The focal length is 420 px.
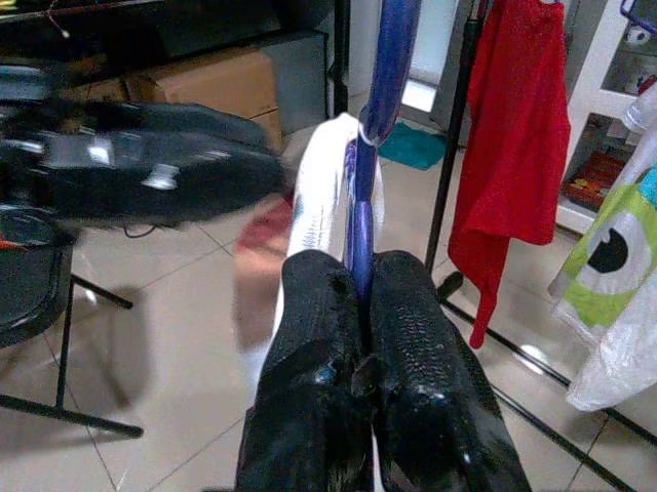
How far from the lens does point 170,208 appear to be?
12.8 cm

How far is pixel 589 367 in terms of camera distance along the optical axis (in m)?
0.660

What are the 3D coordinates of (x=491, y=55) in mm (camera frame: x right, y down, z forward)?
(242, -279, 615)

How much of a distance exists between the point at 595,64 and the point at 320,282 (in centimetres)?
124.0

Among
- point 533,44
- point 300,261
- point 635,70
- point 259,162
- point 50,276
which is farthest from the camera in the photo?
point 635,70

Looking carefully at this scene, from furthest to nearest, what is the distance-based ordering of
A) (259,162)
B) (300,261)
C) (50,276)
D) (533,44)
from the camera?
(50,276) > (533,44) > (259,162) > (300,261)

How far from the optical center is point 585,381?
2.184 ft

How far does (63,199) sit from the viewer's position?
12.4 centimetres

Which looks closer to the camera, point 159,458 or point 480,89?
point 480,89

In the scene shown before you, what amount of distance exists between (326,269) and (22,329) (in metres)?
0.784

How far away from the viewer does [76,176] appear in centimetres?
12.0

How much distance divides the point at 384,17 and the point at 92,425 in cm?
100.9

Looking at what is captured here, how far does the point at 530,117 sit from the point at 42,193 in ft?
1.920

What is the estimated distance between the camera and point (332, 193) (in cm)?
13.8

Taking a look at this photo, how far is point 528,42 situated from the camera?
524 mm

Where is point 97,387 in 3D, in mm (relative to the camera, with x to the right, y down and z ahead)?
(-543, 340, 970)

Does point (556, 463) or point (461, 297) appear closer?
point (556, 463)

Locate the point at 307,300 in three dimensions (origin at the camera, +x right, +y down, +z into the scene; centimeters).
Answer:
(-0.4, 1.0, 7.4)

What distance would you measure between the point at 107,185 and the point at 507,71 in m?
0.586

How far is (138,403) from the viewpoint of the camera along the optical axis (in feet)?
3.077

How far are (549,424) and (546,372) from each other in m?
0.123

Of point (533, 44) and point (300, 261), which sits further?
point (533, 44)

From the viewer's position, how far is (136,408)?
93.0 cm
